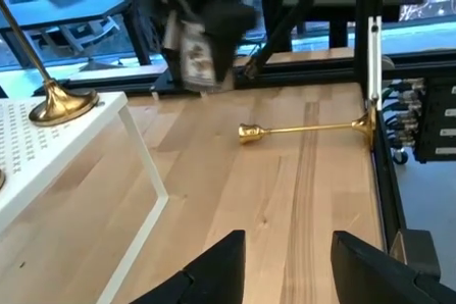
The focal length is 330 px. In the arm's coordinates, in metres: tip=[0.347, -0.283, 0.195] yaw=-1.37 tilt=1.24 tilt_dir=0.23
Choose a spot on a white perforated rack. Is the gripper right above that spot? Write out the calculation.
White perforated rack: at (33, 151)
Spot straight below the gripper: below the picture
Offset right in the picture ≈ -0.205 m
Offset up in the picture ≈ 0.162 m
Picture right, in the arm's axes = (cos(yaw), sin(yaw)) = (cos(-1.37), sin(-1.37)) = (0.199, -0.980)
Picture up, in the arm's axes = (-sin(yaw), cos(yaw)) = (0.980, 0.199)
Move = offset right * picture right + offset up * picture up = -0.205 * (0.199, -0.980) + 0.162 * (0.980, 0.199) = (0.118, 0.233) m
Target = tip + move = (0.347, -0.283) + (0.118, 0.233) = (0.465, -0.050) m
Length of the move = sqrt(0.118^2 + 0.233^2) = 0.261 m
Lined up (within 0.02 m)? 0.261 >= 0.02, so no
